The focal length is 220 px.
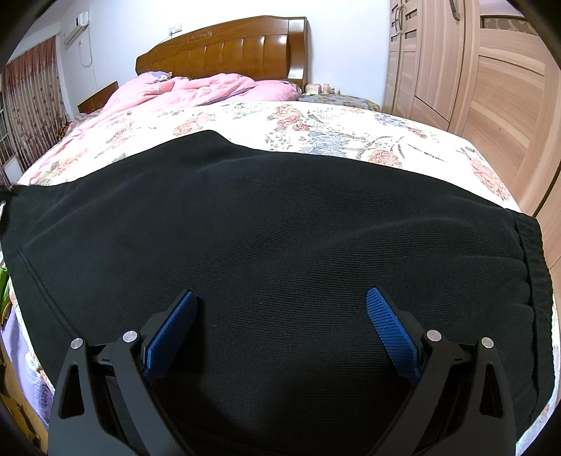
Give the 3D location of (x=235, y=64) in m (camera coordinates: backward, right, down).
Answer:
(-1.261, -0.363, -1.297)

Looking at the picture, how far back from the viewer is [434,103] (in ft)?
1.64

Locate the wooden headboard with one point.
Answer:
(228, 46)

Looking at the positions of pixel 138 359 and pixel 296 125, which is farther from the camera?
pixel 296 125

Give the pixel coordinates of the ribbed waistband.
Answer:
[533,267]

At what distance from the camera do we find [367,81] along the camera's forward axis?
1.28 m

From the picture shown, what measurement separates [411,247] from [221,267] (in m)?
0.12

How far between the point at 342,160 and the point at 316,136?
115mm

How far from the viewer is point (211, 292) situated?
0.377 feet

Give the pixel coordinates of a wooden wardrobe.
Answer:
(473,70)

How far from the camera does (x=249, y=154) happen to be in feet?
0.66

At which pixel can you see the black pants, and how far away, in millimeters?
(267, 225), 141 millimeters

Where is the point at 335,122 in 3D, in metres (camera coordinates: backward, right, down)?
(-0.310, 0.087, -0.177)

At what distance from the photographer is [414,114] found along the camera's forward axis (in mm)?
700

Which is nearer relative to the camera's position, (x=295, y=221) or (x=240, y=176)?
(x=295, y=221)

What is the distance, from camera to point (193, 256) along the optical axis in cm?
13.1

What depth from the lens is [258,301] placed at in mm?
110

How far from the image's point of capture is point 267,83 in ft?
3.90

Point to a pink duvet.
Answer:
(196,88)

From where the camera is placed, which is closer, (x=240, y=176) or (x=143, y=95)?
(x=240, y=176)

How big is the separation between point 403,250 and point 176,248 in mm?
149

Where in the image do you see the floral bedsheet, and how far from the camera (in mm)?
(316, 123), 308 mm

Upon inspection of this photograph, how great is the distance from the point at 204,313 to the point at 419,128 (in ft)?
1.48
